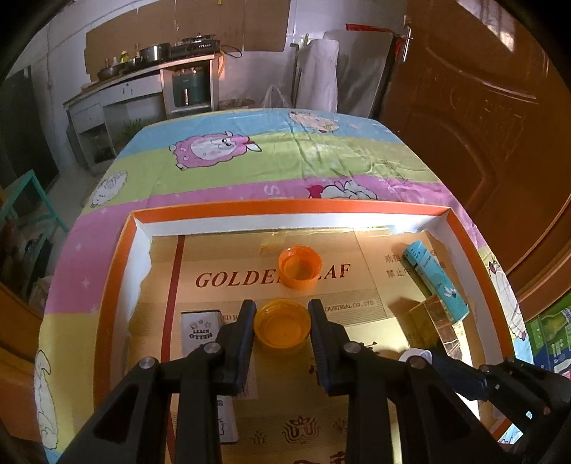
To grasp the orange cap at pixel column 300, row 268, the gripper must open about 29 millimeters.
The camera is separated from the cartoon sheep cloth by 263 millimeters.
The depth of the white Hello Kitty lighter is 112 millimeters.
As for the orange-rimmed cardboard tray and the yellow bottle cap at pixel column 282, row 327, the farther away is the orange-rimmed cardboard tray.
